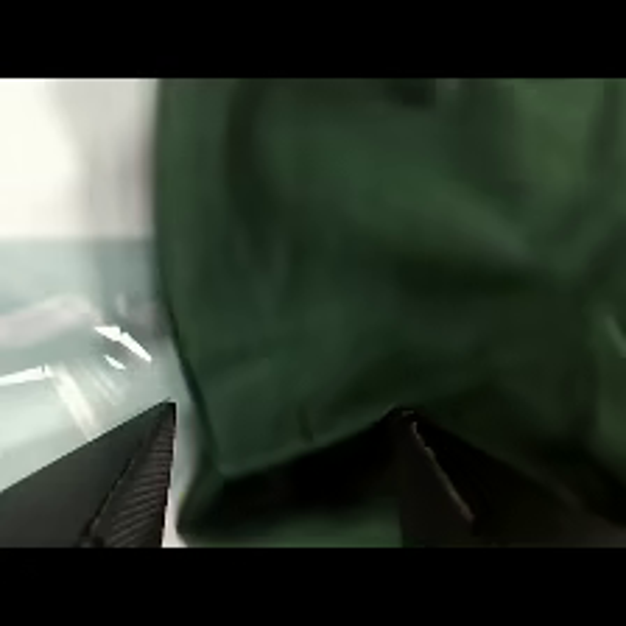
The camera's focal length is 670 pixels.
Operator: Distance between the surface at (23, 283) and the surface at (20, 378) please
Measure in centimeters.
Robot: 2.4
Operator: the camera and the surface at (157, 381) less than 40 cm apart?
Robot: yes
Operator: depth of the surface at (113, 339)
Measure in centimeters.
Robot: 16.8
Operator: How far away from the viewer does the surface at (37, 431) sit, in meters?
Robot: 0.166
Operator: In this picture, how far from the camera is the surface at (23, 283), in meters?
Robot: 0.144
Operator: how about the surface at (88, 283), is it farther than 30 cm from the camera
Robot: no
